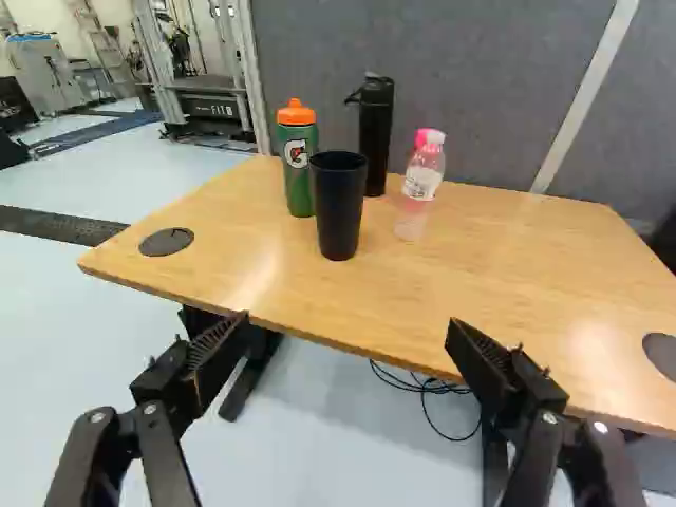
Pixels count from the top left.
### camera to the black flask near (x=377, y=137) distance pls
Report lengths in cm. No need to be exact.
56

### Tell me if the spot at (x=375, y=95) is farther away than the black tumbler near (x=339, y=216).
Yes

### Tell me: the spot at (x=386, y=27) or the spot at (x=266, y=274), which is nearer the camera?
spot at (x=266, y=274)

### what depth is the wooden table near (x=507, y=265) at
Report lengths in cm. No need to be exact.
46

### How distant is the black tumbler near (x=339, y=216) from the wooden table near (x=507, y=265)? Report lengths in cm. No need to be exact.
32

### Taking depth into account, what's the distance between the spot at (x=368, y=63) and the black flask near (x=377, y=137)? Report lengths in cm. No need to be exact.
25

### Can you tell me which is farther away, the spot at (x=475, y=257) or the spot at (x=368, y=63)?
spot at (x=368, y=63)

